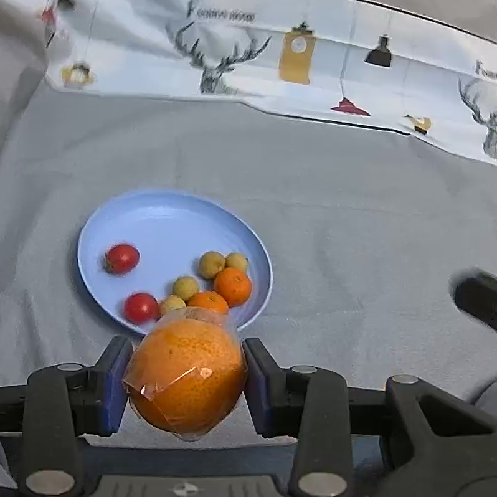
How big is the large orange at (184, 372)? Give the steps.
True size ≈ 3.1 cm
Endpoints: (148, 336), (228, 415)
Size in the image = √((228 − 148)² + (415 − 336)²) = 112 px
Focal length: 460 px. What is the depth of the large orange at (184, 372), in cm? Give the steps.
Distance = focal length × true size ÷ size in the image = 460 × 3.1 ÷ 112 = 12.7 cm
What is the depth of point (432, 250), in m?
0.578
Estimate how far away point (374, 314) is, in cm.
48.1
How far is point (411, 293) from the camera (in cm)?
51.5
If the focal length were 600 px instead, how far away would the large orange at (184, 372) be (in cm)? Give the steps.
Distance = focal length × true size ÷ size in the image = 600 × 3.1 ÷ 112 = 16.6 cm
